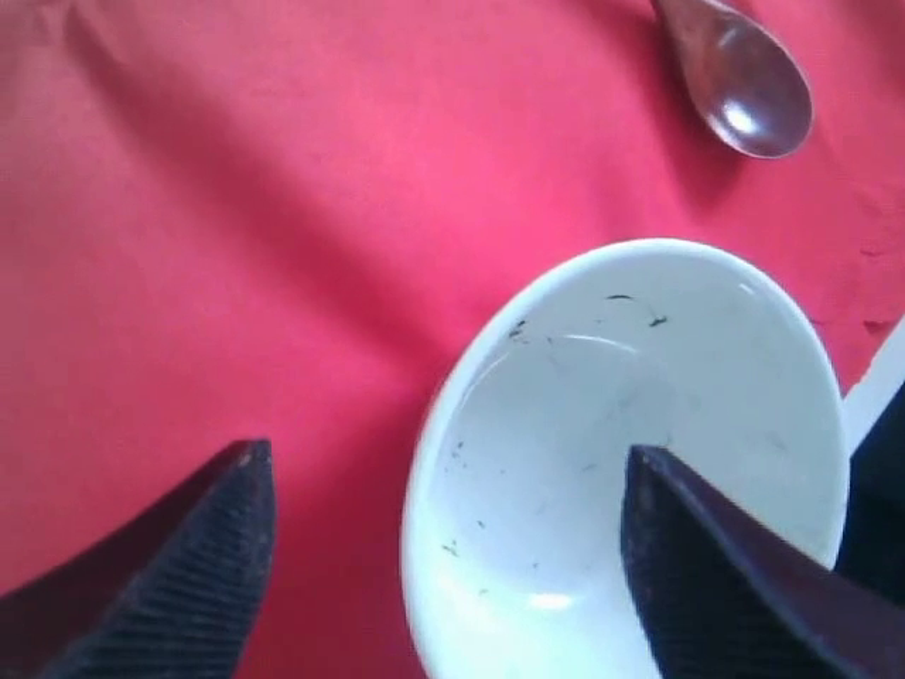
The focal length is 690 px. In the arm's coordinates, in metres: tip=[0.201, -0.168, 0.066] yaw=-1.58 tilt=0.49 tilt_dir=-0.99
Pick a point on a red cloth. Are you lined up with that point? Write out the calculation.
Red cloth: pixel (212, 212)
Spot straight below the gripper: (416, 459)
Offset right in the image ≈ -0.031 m
Offset up in the image ≈ 0.050 m
Image right, in the arm's axes = (cos(yaw), sin(yaw)) = (cos(-1.58), sin(-1.58)) = (-0.009, -1.000)
Image up, in the arm's axes = (-sin(yaw), cos(yaw)) = (1.000, -0.009)
Move = offset right * image right + offset up * image up = -0.031 * (-0.009, -1.000) + 0.050 * (1.000, -0.009) = (0.050, 0.031) m
Target = tip + move = (0.201, -0.168) + (0.050, 0.031) = (0.251, -0.137) m
Length of the move = sqrt(0.050^2 + 0.031^2) = 0.059 m
Lined up (within 0.02 m)? 0.059 >= 0.02, so no
